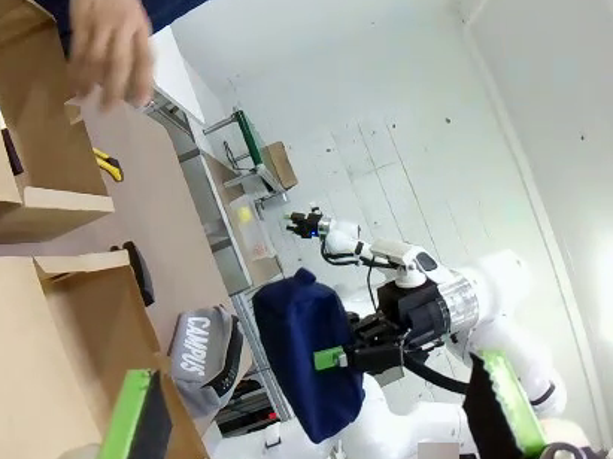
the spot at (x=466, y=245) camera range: 3.49 m.
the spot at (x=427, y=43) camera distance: 3.54 m.
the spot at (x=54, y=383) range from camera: 0.31 m.
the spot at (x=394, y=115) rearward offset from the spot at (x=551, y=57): 0.77 m.
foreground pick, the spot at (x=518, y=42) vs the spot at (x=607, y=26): The spot at (x=607, y=26).
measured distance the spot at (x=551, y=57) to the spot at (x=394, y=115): 1.13 m.
